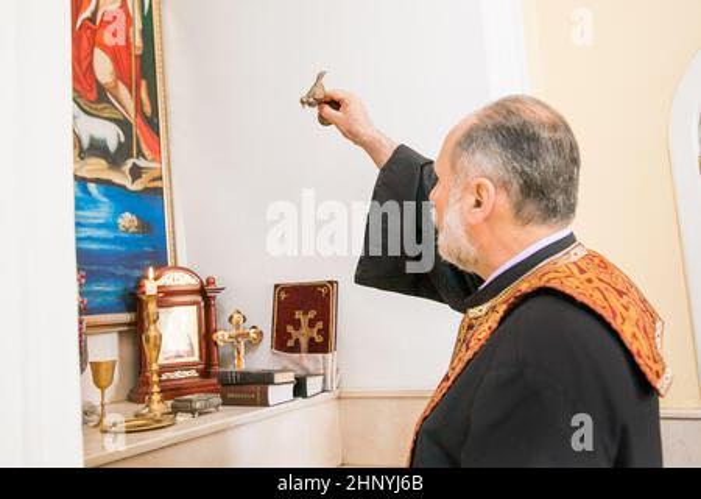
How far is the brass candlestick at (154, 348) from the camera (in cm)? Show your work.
Edge pixels: (154, 295), (154, 418)
Actual size ≈ 37.2 cm
Apparent size = 418 - 295 = 123 px
Focal length ≈ 660 px
Depth = focal length · actual size / apparent size = 660 · 37.2 / 123 = 199.6 cm
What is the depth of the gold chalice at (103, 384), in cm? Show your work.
Edge pixels: (102, 360), (102, 430)
Actual size ≈ 18.7 cm
Apparent size = 430 - 360 = 70 px
Depth = focal length · actual size / apparent size = 660 · 18.7 / 70 = 176.3 cm
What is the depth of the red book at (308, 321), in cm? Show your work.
Edge pixels: (304, 281), (304, 353)
Actual size ≈ 25.9 cm
Apparent size = 353 - 281 = 72 px
Depth = focal length · actual size / apparent size = 660 · 25.9 / 72 = 237.4 cm
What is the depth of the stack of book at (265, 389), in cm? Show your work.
Edge pixels: (220, 388), (325, 388)
Actual size ≈ 33.4 cm
Apparent size = 325 - 220 = 105 px
Depth = focal length · actual size / apparent size = 660 · 33.4 / 105 = 209.9 cm
